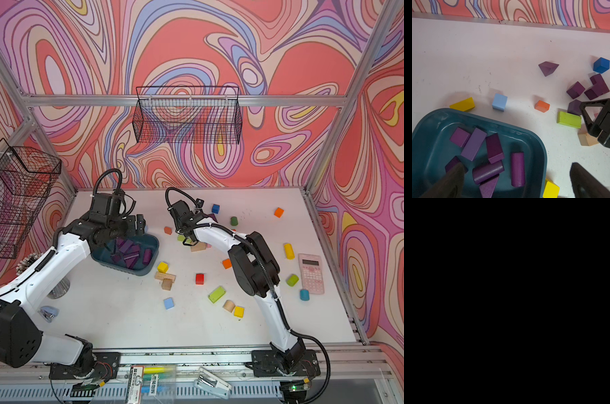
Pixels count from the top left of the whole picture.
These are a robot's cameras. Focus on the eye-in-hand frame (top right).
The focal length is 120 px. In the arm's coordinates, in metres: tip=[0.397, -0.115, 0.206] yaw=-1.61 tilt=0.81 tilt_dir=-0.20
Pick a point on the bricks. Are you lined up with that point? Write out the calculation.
Bricks: pixel (494, 147)
Spot straight below the gripper: (504, 155)
Error right in the picture ≈ -0.021 m
Error up in the picture ≈ 0.015 m
Picture right, in the arm's axes = (cos(yaw), sin(yaw)) = (cos(-1.61), sin(-1.61)) = (-0.039, -0.999)
Picture up, in the arm's axes = (-sin(yaw), cos(yaw)) = (0.999, -0.039)
Move = error right * picture right + error up * picture up = -0.021 * (-0.039, -0.999) + 0.015 * (0.999, -0.039) = (0.016, 0.020) m
New position = tip + move = (0.397, -0.115) + (0.016, 0.020) = (0.413, -0.095) m
Length of the move = sqrt(0.016^2 + 0.020^2) = 0.026 m
Lined up (within 0.02 m)? 0.026 >= 0.02, so no
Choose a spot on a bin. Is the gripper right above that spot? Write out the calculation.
Bin: pixel (429, 154)
Spot straight below the gripper: (504, 155)
Error right in the picture ≈ -0.153 m
Error up in the picture ≈ 0.002 m
Picture right, in the arm's axes = (cos(yaw), sin(yaw)) = (cos(-1.61), sin(-1.61)) = (-0.039, -0.999)
Picture up, in the arm's axes = (-sin(yaw), cos(yaw)) = (0.999, -0.039)
Move = error right * picture right + error up * picture up = -0.153 * (-0.039, -0.999) + 0.002 * (0.999, -0.039) = (0.008, 0.153) m
New position = tip + move = (0.397, -0.115) + (0.008, 0.153) = (0.405, 0.038) m
Length of the move = sqrt(0.008^2 + 0.153^2) = 0.153 m
Lined up (within 0.02 m)? 0.153 >= 0.02, so no
